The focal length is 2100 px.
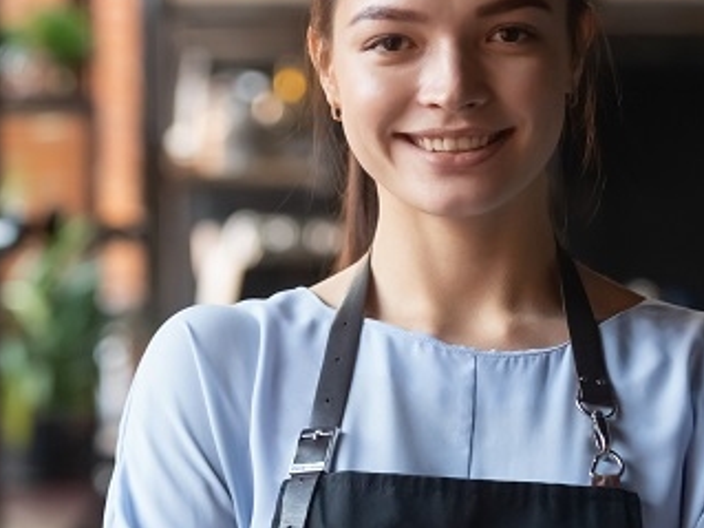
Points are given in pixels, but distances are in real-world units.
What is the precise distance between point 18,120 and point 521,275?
4653 mm

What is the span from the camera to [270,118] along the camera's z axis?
21.7ft

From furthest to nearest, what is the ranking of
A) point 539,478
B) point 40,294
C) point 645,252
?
point 645,252 > point 40,294 > point 539,478

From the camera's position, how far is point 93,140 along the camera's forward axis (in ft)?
19.8

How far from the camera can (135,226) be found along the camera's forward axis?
575 cm

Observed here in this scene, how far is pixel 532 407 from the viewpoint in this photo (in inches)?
56.7

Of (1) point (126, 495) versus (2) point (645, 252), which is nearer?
(1) point (126, 495)

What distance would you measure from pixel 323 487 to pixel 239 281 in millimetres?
4514

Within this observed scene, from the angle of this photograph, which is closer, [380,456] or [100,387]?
[380,456]

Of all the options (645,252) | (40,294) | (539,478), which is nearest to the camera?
(539,478)

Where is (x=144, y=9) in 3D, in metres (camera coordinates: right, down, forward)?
(-0.65, -0.79, 6.61)

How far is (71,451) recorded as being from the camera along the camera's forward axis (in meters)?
5.34

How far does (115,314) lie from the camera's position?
532cm

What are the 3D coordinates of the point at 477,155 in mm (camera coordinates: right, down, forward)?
(85, -73, 1412)

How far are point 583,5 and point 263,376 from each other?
1.17 ft

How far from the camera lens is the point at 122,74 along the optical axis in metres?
7.29

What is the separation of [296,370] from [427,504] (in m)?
0.14

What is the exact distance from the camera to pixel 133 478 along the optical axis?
1.46m

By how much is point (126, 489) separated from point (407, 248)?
261mm

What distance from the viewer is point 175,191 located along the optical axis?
21.9 feet

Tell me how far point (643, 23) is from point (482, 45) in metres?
5.41

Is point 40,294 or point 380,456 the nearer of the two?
point 380,456

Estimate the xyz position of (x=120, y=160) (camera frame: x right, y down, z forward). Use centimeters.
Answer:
(-79, -35, 719)
